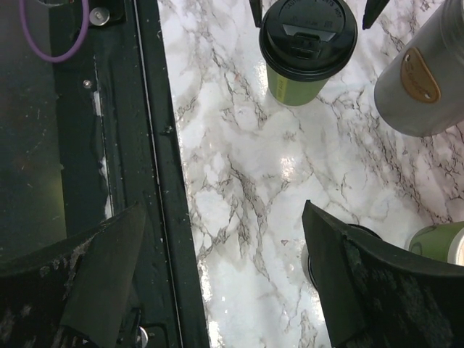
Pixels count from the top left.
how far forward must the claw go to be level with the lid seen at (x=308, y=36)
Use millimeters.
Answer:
176 millimeters
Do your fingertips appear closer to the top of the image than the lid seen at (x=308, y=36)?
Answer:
no
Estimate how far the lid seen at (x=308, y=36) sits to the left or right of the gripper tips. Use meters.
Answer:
0.074 meters right
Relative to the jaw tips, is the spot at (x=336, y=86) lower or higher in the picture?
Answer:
higher
